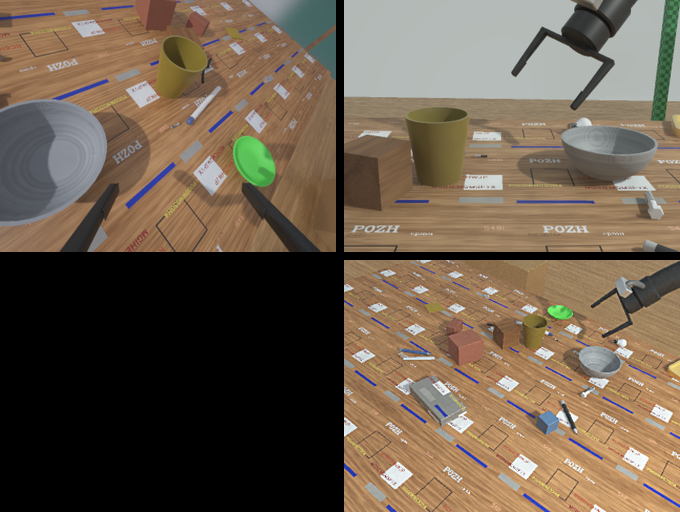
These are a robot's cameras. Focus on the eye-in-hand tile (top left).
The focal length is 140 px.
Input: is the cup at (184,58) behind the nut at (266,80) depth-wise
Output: No
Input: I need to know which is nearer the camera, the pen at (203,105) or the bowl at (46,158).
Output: bowl
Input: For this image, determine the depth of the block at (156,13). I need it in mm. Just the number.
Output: 296
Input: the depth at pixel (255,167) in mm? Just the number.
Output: 245
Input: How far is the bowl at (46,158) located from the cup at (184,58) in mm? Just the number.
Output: 239
